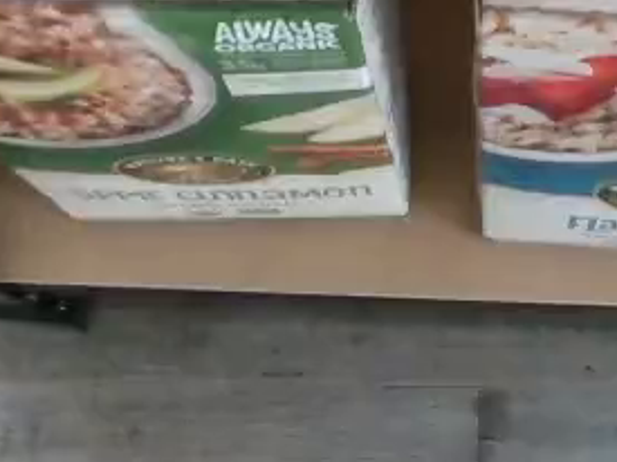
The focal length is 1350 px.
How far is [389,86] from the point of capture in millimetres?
391

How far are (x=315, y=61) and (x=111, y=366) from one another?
0.29 meters

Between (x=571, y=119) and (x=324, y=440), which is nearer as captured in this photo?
(x=571, y=119)

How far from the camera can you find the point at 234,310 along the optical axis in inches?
23.35

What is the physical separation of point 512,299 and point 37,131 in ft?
0.62

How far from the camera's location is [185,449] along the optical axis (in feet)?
1.92

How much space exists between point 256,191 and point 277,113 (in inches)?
3.34

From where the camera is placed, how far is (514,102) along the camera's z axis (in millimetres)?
355

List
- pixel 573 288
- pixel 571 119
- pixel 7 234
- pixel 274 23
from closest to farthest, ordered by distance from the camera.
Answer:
pixel 274 23
pixel 571 119
pixel 573 288
pixel 7 234

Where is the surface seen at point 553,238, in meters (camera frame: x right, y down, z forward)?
(0.087, 0.003, 0.479)

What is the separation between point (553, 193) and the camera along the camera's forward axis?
0.42 metres

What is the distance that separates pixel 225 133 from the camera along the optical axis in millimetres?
398

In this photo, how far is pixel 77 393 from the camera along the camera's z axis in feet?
1.96

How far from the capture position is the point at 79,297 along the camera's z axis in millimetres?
591

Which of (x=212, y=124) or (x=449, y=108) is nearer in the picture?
(x=212, y=124)

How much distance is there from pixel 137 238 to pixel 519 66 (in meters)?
0.23

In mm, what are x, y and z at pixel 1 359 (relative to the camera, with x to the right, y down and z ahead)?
(-132, 56, 605)

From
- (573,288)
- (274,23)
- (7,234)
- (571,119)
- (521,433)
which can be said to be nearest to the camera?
(274,23)

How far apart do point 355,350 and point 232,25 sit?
28.2 centimetres

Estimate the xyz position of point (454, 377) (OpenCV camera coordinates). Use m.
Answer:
(0.062, 0.063, 0.573)

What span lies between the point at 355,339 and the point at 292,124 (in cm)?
21.0

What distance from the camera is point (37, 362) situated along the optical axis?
60.2 cm
